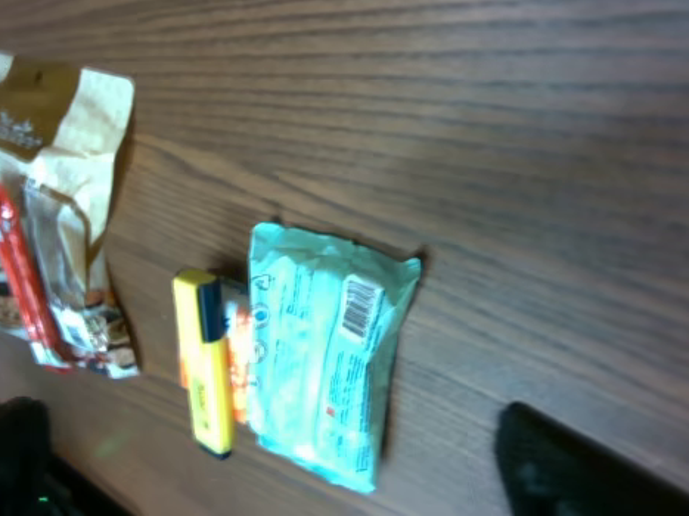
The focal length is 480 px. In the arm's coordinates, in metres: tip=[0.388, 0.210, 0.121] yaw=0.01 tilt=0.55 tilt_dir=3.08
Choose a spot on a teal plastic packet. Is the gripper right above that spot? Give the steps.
Teal plastic packet: at (329, 288)
Going straight down, the gripper lands at: (440, 232)
Error right in the picture ~ -0.040 m
Error up in the picture ~ -0.029 m
Picture right, in the arm's axes = (cos(yaw), sin(yaw)) = (cos(0.01), sin(0.01)) = (1.000, 0.010)
Picture up, in the arm's axes = (-sin(yaw), cos(yaw)) = (-0.010, 1.000)
Move = error right * picture right + error up * picture up = -0.040 * (1.000, 0.010) + (-0.029) * (-0.010, 1.000) = (-0.040, -0.029) m
Target = tip + move = (0.388, 0.210) + (-0.040, -0.029) = (0.348, 0.181) m
Length of the move = sqrt((-0.040)**2 + (-0.029)**2) = 0.049 m
Lined up (within 0.02 m)? 0.049 >= 0.02, so no
